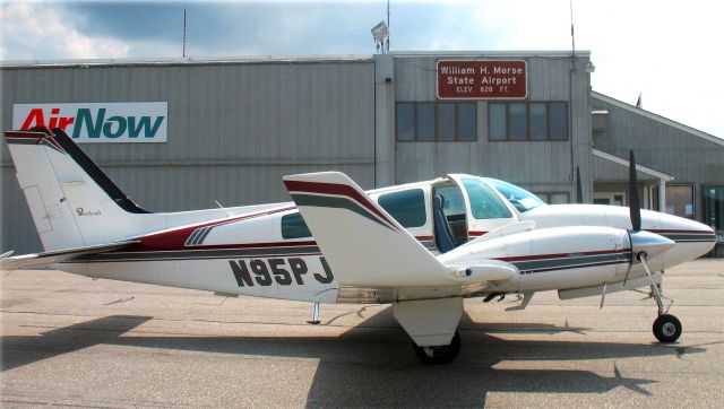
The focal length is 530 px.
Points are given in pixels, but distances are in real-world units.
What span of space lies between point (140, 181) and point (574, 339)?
15498mm

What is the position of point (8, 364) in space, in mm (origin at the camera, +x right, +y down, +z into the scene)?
(-3896, 1764, 5828)

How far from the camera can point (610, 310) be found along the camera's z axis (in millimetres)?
8672

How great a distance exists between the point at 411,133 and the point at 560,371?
516 inches

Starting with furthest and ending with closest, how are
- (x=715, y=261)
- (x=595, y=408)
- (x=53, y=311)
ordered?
(x=715, y=261)
(x=53, y=311)
(x=595, y=408)

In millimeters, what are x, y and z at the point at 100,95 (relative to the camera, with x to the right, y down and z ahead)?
(-9045, -3770, 18266)

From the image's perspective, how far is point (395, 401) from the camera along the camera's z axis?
460 cm

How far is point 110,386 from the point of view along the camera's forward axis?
5.12 metres

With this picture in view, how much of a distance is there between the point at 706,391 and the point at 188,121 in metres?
16.8

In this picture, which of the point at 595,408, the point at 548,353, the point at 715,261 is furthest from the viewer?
the point at 715,261

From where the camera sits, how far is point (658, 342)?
6371 millimetres

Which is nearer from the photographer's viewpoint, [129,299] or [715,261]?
[129,299]

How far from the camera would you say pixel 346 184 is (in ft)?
15.2

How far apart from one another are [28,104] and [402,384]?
61.1 ft

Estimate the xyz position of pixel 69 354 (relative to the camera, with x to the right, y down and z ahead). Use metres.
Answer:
(-3.48, 1.78, 6.30)

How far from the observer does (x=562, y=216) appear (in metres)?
6.33

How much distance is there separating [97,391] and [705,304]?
9.28m

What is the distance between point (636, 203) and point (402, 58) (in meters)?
13.1

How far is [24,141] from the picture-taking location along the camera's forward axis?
297 inches

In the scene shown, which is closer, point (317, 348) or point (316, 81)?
point (317, 348)

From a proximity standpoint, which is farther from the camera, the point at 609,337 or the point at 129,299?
the point at 129,299

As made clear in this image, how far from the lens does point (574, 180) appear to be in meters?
17.4

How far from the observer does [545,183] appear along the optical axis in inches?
690
